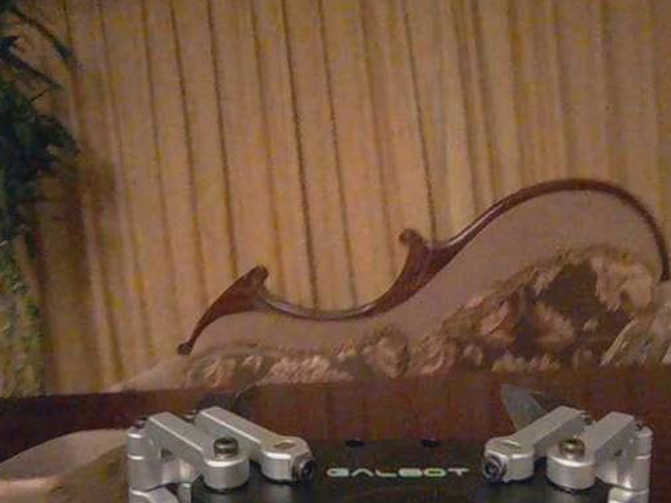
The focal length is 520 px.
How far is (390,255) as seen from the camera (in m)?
2.331

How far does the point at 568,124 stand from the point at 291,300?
1.435 meters

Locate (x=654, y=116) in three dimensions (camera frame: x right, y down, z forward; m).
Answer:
(1.305, -0.552, 2.078)

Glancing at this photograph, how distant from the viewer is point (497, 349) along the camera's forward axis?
1425 millimetres

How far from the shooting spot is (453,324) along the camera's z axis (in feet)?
4.931

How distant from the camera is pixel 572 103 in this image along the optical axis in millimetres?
2144

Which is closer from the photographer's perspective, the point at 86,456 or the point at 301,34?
the point at 86,456

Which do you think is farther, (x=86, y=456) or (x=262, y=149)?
(x=262, y=149)

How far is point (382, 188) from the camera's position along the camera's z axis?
2311 mm

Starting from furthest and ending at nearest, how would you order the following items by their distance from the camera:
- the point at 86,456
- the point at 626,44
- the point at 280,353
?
the point at 626,44, the point at 280,353, the point at 86,456

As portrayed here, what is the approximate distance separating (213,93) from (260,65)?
25.7cm

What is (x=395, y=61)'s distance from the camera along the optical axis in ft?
7.403

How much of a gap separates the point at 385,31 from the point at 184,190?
116.8 centimetres

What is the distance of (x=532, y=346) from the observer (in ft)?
4.593

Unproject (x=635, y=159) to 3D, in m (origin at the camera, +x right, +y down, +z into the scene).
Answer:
(1.243, -0.383, 2.099)

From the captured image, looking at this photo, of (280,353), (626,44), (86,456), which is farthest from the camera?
(626,44)

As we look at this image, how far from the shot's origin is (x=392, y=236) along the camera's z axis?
7.576 ft

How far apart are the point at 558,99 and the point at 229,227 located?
1558 millimetres

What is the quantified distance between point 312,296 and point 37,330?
113.0cm

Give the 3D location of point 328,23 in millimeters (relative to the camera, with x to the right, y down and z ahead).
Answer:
(-30, -1006, 2317)

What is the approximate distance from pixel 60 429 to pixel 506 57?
216.4 cm

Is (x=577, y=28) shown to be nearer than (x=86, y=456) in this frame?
No

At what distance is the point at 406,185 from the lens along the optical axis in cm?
226.6
